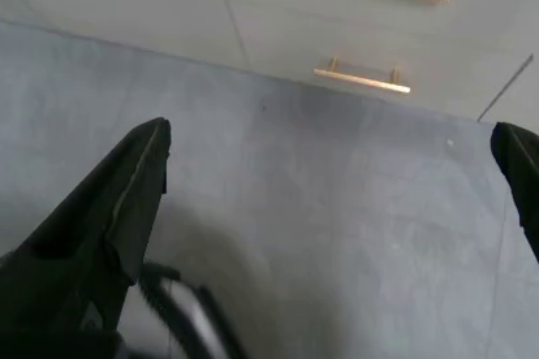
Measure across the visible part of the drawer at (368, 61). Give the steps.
Physical size ≈ 41.5 cm
Edges: (243, 39), (502, 86)
Size in pixels = √((502 − 243)² + (86 − 39)²) = 263 px
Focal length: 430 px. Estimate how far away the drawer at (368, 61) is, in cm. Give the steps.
Distance = focal length × physical size ÷ size in pixels = 430 × 41.5 ÷ 263 = 67.9 cm
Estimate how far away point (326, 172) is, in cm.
82.4
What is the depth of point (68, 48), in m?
0.95
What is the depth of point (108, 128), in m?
0.88
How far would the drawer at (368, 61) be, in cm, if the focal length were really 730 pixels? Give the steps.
Distance = focal length × physical size ÷ size in pixels = 730 × 41.5 ÷ 263 = 115.2 cm
